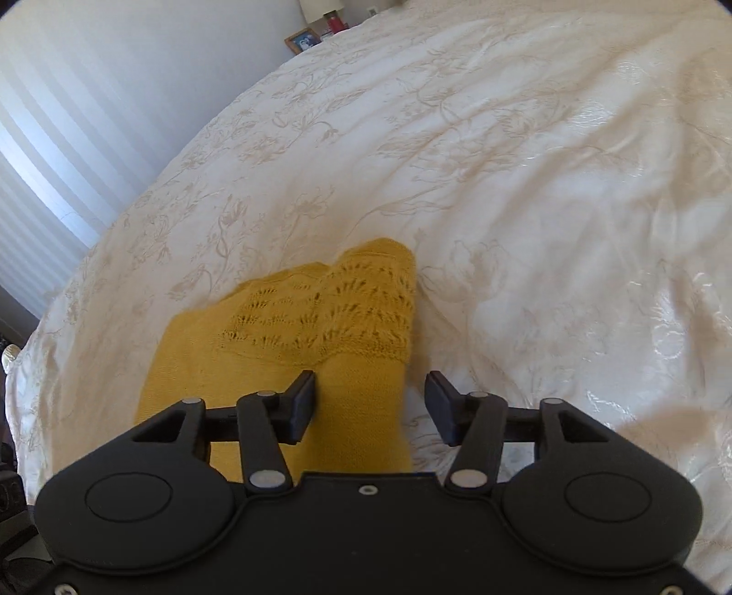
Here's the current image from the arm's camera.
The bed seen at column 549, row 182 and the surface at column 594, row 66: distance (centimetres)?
23.9
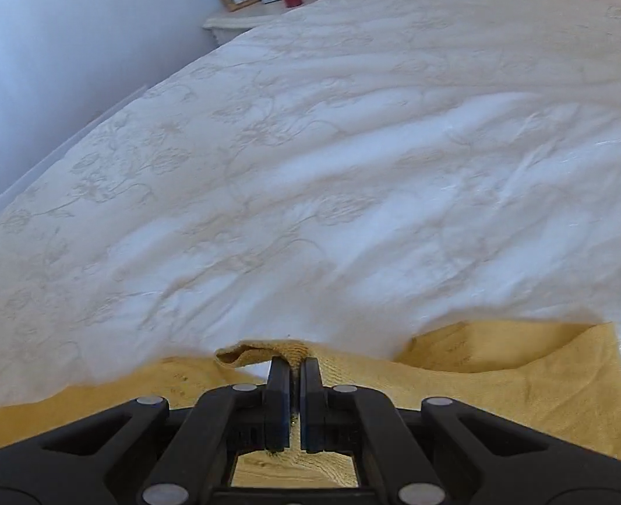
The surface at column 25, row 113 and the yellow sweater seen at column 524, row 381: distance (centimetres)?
148.1
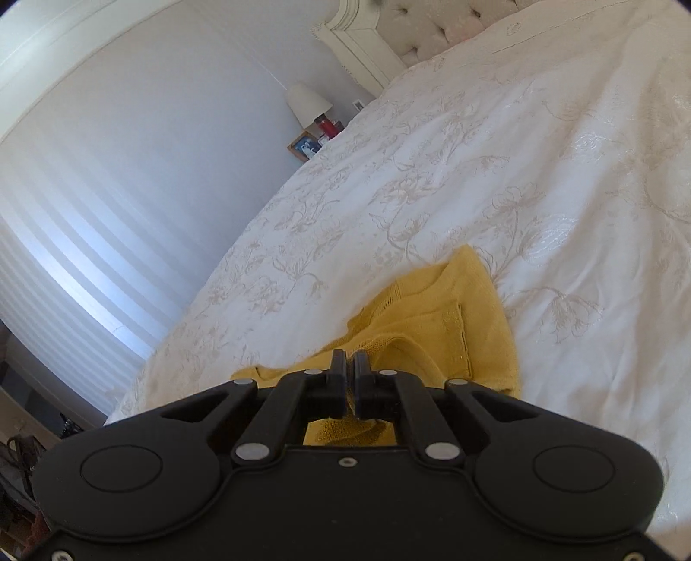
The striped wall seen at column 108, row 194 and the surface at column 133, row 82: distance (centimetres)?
65.9
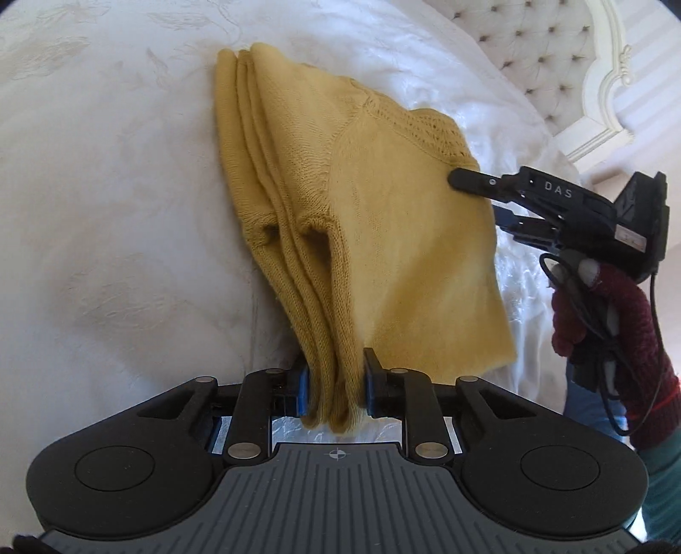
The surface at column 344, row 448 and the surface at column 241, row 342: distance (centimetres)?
7.0
